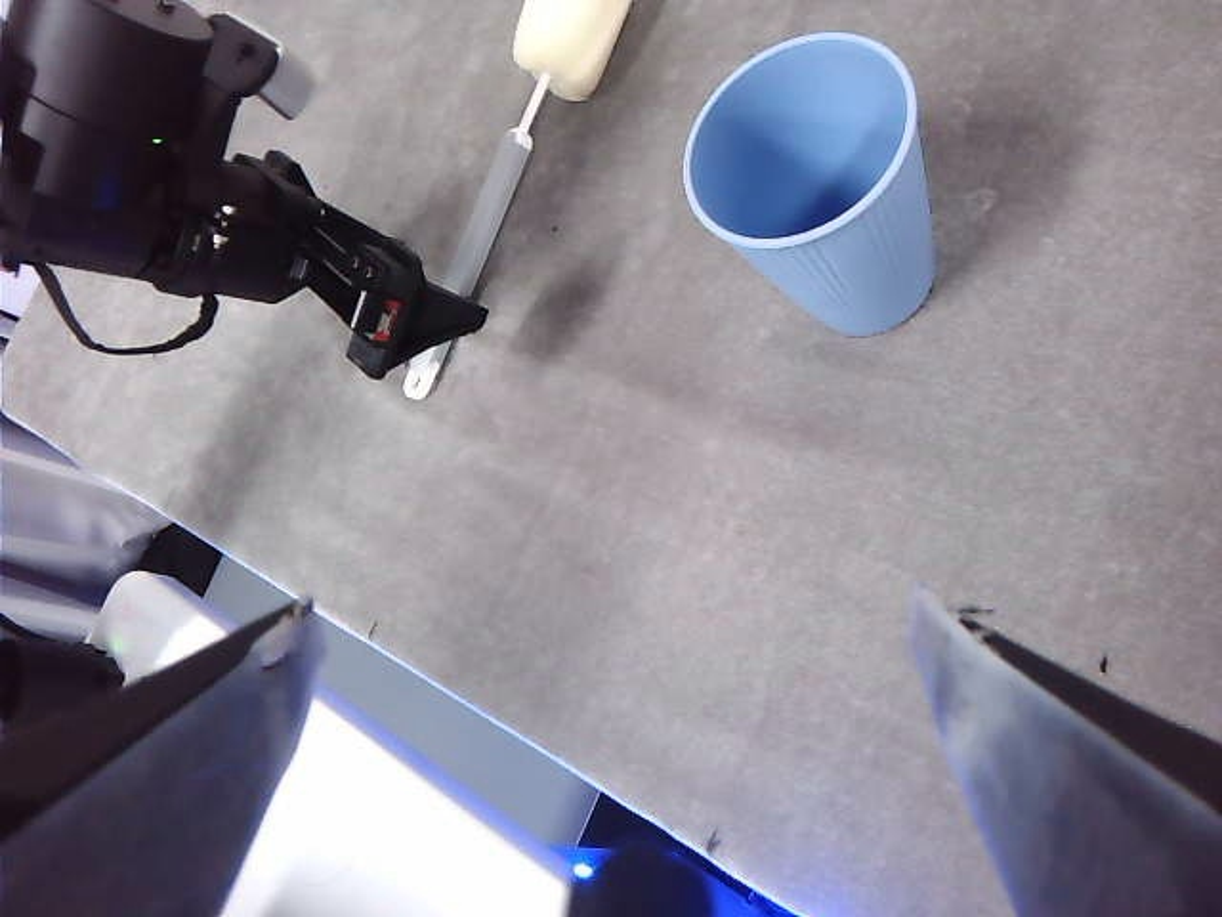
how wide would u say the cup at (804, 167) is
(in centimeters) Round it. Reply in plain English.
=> The cup at (804, 167) is roughly 8 centimeters across.
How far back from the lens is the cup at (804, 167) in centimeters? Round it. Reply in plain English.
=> The distance from the camera to the cup at (804, 167) is 36 centimeters.
